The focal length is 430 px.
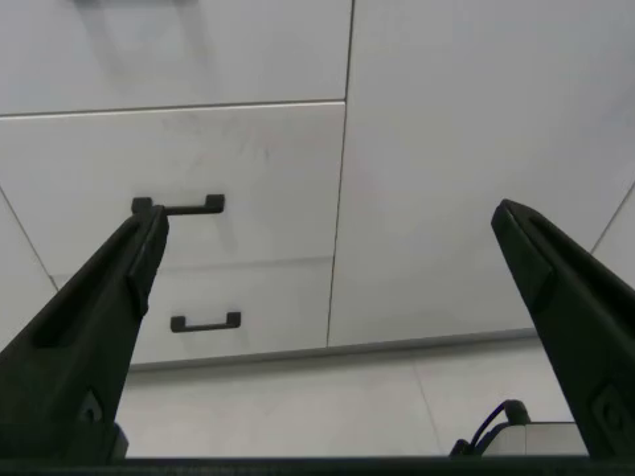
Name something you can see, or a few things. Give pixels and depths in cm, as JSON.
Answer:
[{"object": "drawers", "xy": [166, 146], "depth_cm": 44.8}]

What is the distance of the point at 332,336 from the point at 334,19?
463mm

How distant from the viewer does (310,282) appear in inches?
23.87

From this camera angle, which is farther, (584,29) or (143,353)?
(143,353)

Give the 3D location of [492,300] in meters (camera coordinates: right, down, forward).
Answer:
(0.277, 0.101, 0.699)

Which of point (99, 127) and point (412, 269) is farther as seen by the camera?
point (412, 269)

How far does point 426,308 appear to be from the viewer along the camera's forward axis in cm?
68.5

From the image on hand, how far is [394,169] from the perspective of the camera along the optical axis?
51.2 centimetres

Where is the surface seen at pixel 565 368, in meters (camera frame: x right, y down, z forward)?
(0.056, 0.029, 0.099)

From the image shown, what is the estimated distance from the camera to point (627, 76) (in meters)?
0.483

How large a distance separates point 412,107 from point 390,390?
0.506 meters

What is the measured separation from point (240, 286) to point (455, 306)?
343mm

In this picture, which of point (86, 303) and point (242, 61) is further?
point (242, 61)

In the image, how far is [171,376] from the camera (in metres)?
0.753

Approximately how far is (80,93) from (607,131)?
581mm

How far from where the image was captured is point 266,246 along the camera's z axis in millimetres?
553

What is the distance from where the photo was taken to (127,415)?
0.706m

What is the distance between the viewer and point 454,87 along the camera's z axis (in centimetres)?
45.9
